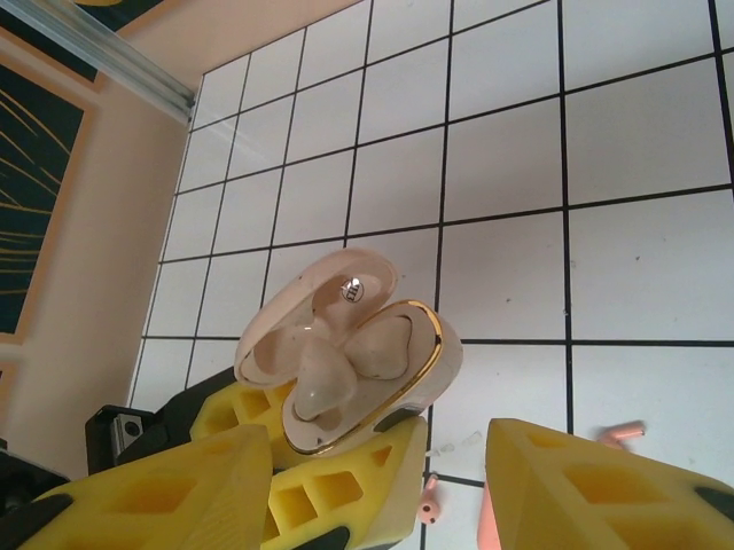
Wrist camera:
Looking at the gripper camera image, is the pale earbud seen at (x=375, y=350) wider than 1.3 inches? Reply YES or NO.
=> NO
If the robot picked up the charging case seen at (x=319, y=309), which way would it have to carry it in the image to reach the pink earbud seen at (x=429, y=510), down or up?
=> down
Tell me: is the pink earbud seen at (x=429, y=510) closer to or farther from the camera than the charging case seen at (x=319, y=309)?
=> farther
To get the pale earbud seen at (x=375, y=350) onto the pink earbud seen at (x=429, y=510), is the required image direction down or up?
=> down
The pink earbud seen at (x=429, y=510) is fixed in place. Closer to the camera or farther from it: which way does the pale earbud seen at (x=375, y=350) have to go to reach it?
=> farther
